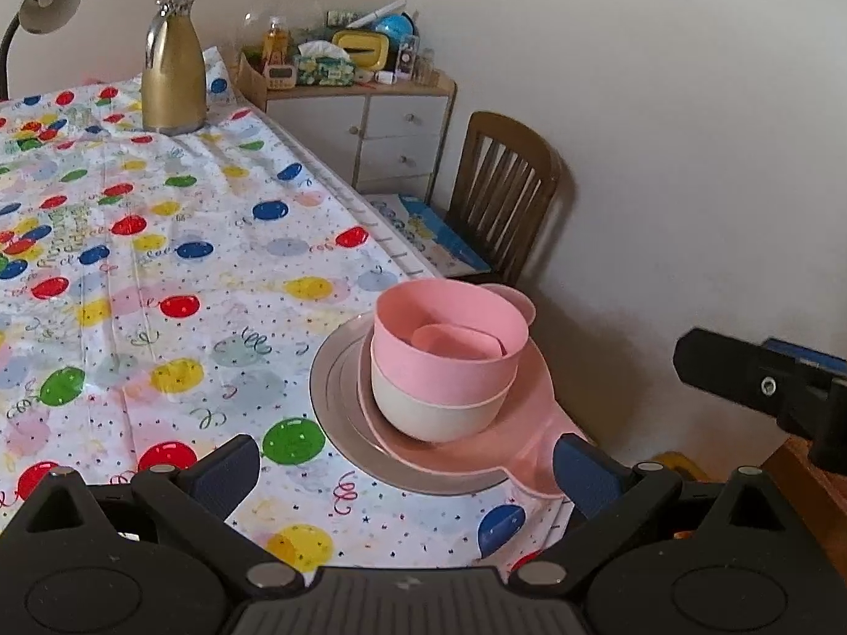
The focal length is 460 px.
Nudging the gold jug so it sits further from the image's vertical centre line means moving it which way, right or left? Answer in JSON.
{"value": "left"}
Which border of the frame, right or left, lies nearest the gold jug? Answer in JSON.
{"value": "left"}
